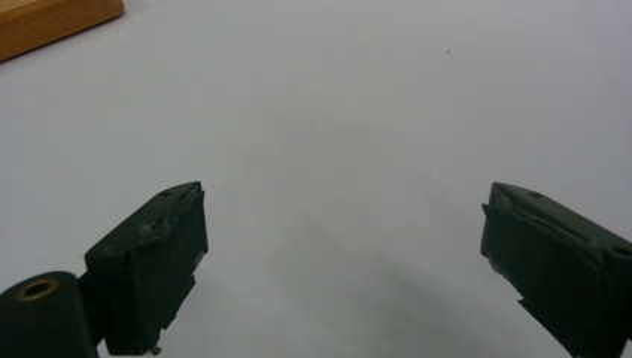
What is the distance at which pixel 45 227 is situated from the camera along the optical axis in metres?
0.136

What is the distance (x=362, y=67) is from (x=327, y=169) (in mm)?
78

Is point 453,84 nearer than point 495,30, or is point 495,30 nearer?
point 453,84

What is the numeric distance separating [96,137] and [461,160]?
18.5 cm

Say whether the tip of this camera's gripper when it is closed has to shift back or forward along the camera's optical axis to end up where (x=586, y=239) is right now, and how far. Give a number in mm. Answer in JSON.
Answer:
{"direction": "back", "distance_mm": 52}

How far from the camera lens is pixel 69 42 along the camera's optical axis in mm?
207

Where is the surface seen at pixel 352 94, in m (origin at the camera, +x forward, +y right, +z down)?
(0.182, 0.021, -0.047)

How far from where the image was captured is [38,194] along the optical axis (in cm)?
14.6

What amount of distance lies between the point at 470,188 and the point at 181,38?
0.646 feet

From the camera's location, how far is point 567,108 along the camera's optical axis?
180mm

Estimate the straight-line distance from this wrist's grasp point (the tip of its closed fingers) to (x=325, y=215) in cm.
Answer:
3.1

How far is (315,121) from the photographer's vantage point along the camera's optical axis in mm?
171

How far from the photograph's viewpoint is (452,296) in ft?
0.404

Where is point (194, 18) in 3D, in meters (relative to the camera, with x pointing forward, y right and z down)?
(0.224, -0.084, -0.111)

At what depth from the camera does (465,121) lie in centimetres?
17.3

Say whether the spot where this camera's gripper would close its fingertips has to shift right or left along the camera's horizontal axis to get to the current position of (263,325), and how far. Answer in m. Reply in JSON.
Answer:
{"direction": "left", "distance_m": 0.028}

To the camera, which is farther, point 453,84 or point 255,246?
point 453,84

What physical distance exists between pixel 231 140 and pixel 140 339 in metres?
0.113

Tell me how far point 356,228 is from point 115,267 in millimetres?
96

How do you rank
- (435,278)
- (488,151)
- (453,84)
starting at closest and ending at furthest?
(435,278) < (488,151) < (453,84)

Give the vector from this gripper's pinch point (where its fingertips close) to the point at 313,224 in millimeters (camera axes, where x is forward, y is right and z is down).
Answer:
(26, -10, 13)

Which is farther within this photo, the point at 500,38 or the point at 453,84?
the point at 500,38

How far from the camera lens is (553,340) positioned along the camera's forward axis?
11.5 cm

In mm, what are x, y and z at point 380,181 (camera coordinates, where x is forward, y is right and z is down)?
(151, 30, 1)

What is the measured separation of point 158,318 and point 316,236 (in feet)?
0.253

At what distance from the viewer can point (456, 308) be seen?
4.76 inches

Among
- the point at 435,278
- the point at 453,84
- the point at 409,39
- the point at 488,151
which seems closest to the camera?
the point at 435,278
